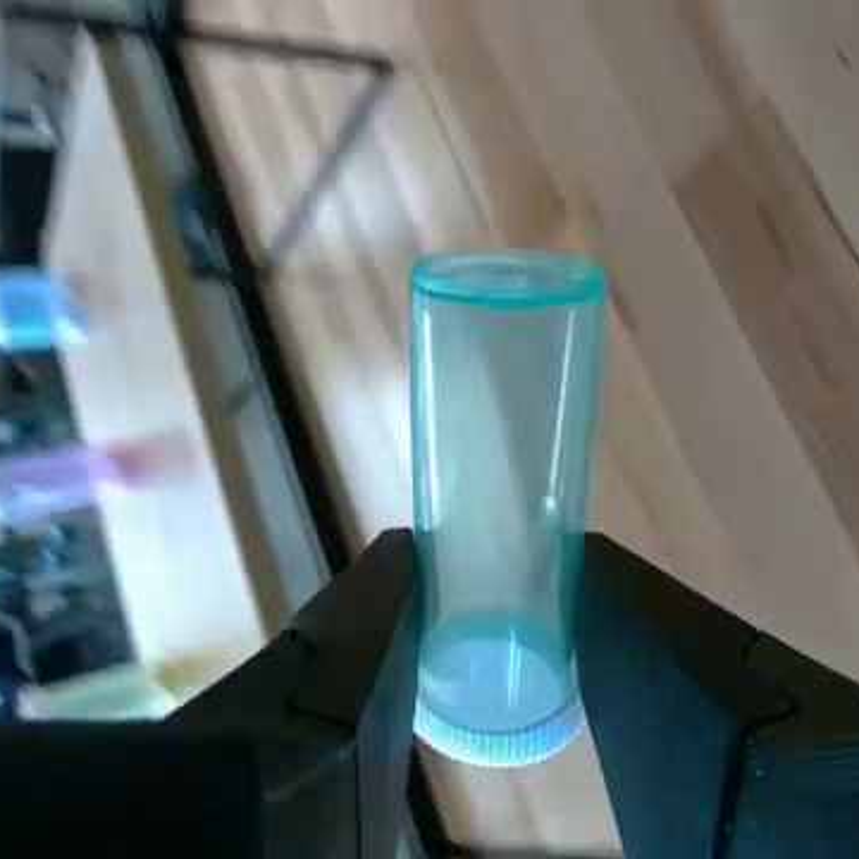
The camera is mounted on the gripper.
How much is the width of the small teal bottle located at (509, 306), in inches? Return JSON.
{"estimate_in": 0.8}
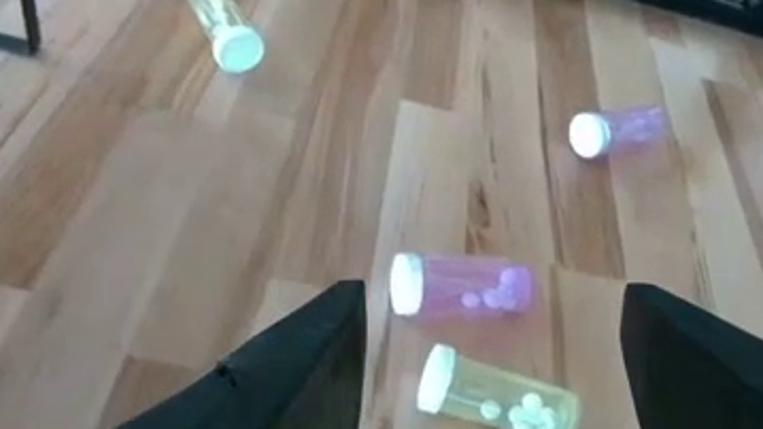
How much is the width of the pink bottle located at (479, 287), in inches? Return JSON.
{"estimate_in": 1.0}
